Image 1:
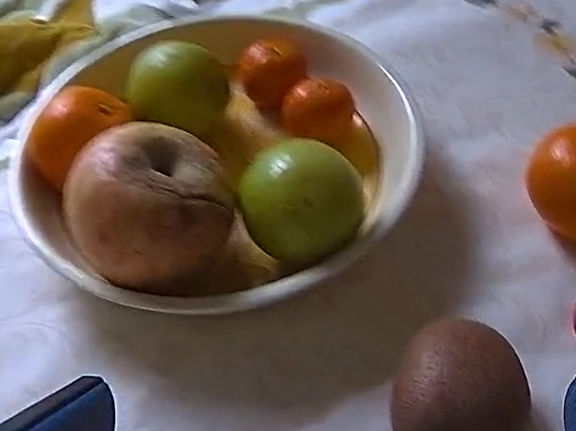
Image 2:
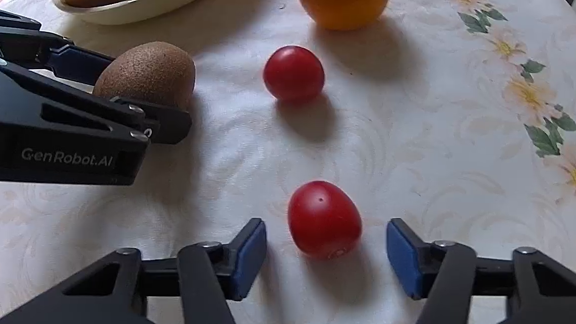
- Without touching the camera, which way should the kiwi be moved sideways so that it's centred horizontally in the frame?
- Right.
